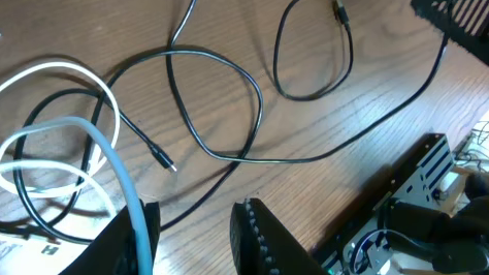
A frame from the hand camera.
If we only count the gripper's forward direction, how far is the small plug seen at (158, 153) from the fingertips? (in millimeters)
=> 184
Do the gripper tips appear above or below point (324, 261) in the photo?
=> above
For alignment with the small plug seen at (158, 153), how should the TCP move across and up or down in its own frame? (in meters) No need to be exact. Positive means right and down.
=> (-0.03, 0.11)
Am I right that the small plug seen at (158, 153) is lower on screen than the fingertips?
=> no
